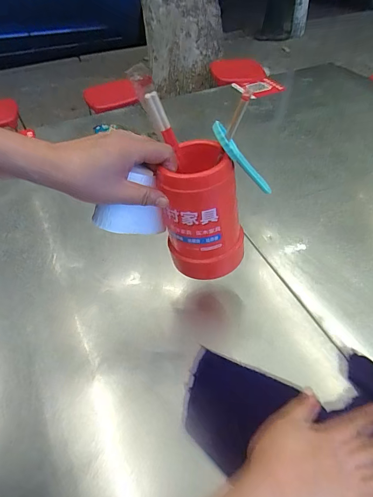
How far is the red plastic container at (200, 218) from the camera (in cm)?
38.1
